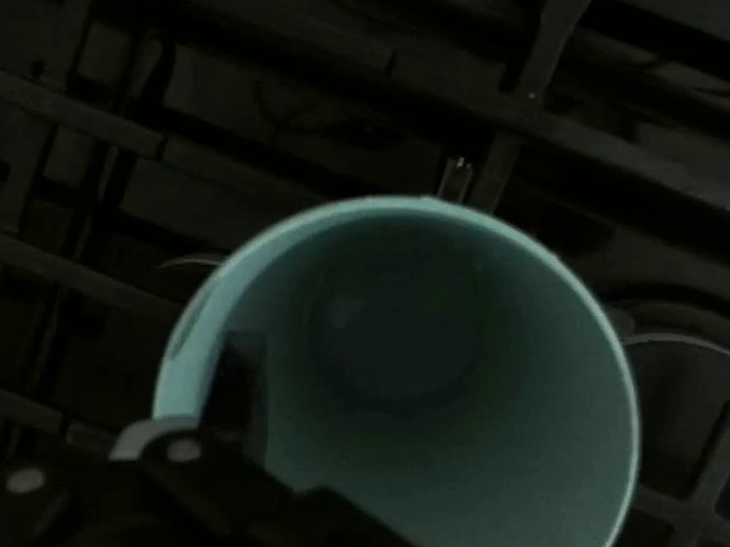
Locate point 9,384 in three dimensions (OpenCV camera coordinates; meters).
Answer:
(-0.124, 0.039, 0.306)

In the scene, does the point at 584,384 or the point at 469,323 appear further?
the point at 469,323

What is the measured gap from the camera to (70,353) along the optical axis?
0.33m

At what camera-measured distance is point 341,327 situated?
29.8 centimetres

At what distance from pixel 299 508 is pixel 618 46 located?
0.25 meters

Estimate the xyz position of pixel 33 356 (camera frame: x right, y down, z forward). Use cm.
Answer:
(-12.4, 3.1, 32.8)

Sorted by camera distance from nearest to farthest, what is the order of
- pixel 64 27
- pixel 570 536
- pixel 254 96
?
pixel 570 536 < pixel 64 27 < pixel 254 96

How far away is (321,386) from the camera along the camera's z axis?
28.7cm

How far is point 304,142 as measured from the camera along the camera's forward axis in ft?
1.06

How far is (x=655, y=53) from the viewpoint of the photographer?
300 mm

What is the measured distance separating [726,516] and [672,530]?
1.25 inches

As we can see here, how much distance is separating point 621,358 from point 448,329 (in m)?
0.14

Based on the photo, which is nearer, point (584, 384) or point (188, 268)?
point (584, 384)

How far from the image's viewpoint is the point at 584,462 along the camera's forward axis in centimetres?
17.8

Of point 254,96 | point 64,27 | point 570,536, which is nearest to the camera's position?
point 570,536

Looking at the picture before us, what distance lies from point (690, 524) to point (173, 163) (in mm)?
205

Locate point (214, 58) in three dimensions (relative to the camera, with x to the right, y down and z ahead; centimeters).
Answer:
(-5.5, -7.8, 32.0)

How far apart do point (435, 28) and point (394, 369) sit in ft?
0.39

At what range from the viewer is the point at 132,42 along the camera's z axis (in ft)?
1.04

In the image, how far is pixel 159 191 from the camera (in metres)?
0.32

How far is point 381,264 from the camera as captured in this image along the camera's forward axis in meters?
0.29

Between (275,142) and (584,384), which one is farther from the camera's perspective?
(275,142)

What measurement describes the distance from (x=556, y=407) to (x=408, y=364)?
0.336ft
